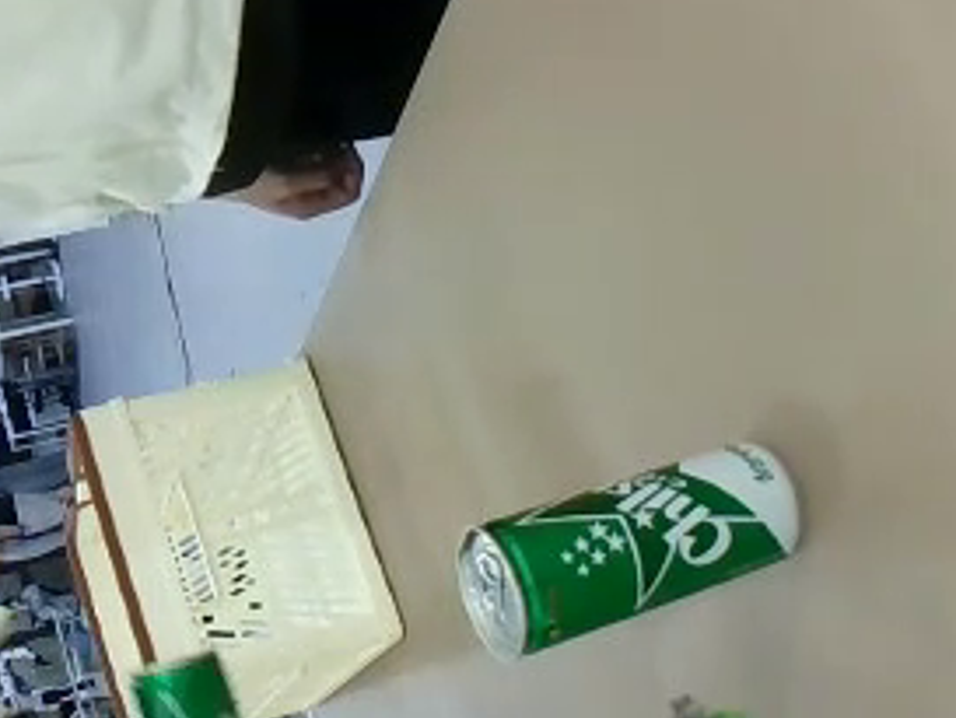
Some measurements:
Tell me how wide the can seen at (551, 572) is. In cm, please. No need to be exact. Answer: Around 5 cm across.
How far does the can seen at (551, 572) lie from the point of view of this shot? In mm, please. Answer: 450 mm from the camera.
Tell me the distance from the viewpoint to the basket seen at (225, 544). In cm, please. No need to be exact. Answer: Its depth is about 98 cm.
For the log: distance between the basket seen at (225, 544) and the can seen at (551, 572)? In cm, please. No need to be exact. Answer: About 56 cm.
